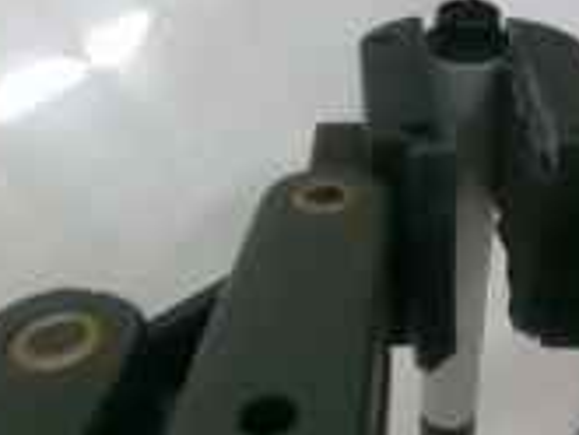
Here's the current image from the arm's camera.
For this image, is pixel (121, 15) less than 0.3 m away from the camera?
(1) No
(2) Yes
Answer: (2) Yes
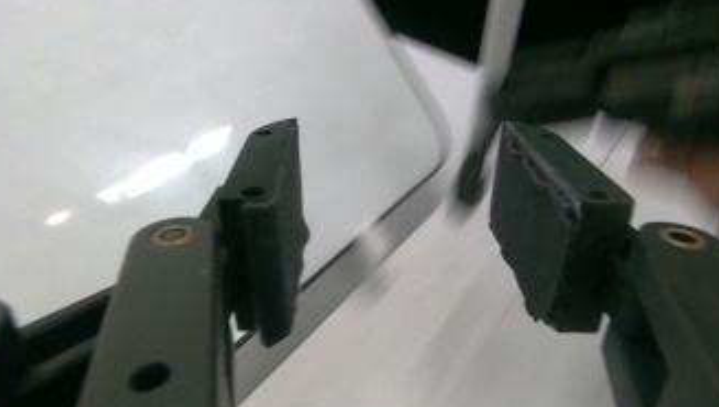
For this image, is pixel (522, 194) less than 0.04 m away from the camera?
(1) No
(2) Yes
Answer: (1) No
